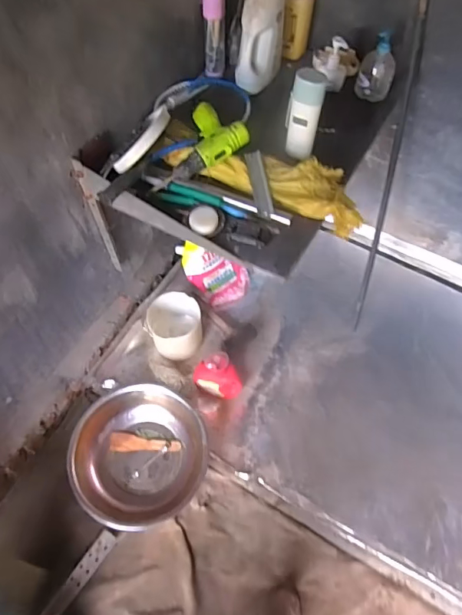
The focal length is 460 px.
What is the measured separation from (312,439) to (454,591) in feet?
1.588

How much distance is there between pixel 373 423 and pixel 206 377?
0.515 meters

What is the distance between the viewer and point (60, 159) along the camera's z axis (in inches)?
35.69

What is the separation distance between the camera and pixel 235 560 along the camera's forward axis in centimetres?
116.4

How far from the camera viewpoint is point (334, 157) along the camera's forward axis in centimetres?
124.9

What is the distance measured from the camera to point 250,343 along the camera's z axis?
1.418 m

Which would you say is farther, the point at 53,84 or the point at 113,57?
the point at 113,57

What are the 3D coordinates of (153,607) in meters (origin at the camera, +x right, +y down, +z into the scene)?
(-0.187, 0.721, 1.096)

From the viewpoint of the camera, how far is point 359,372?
1426 mm

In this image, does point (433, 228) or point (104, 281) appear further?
point (433, 228)

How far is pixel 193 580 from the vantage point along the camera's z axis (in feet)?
3.700

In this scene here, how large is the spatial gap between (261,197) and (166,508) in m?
0.820

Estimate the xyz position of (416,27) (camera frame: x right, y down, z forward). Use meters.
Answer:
(0.437, -0.661, 1.077)

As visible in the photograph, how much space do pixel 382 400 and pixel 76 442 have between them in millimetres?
890

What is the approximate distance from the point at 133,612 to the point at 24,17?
124.6cm

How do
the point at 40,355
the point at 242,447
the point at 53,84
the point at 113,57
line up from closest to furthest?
the point at 53,84, the point at 113,57, the point at 40,355, the point at 242,447

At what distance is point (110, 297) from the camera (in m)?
1.306

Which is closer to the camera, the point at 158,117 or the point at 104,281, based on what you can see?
the point at 158,117

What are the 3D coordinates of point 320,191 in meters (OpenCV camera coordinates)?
(0.185, -0.240, 0.944)

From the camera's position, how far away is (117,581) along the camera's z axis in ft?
3.696

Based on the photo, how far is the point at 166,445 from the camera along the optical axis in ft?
4.216

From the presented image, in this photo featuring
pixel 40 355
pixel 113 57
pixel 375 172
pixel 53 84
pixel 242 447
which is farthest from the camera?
pixel 375 172

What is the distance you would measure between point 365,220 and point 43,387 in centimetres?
110.5
